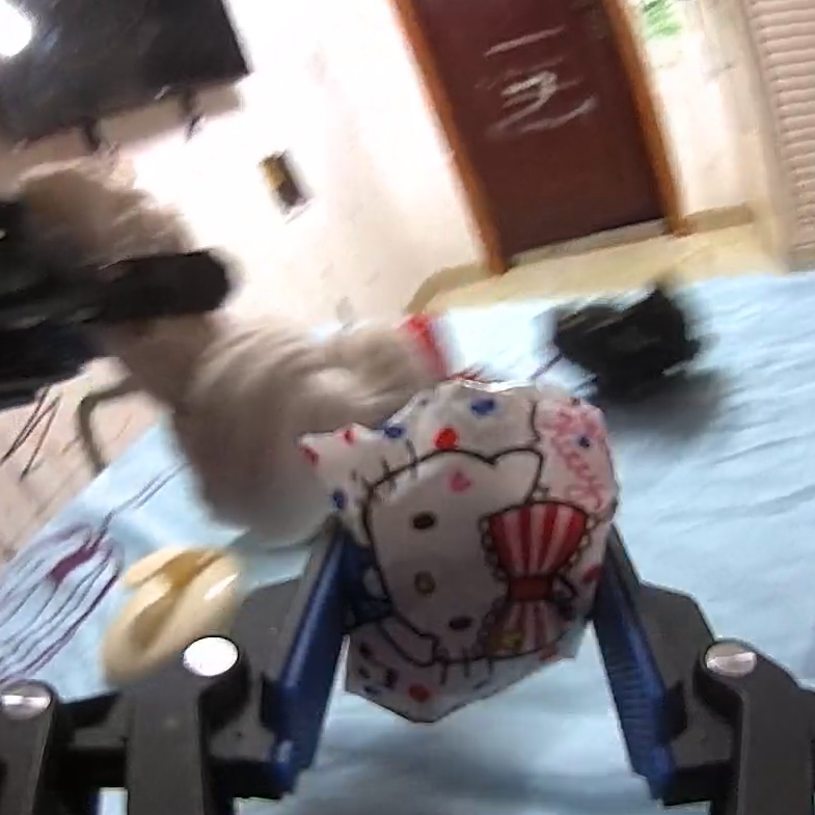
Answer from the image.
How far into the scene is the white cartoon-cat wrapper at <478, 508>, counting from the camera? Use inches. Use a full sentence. The distance from the camera to the white cartoon-cat wrapper at <478, 508> is 3.8 in.
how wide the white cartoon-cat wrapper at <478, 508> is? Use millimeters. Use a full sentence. The real-world width of the white cartoon-cat wrapper at <478, 508> is close to 44 mm.
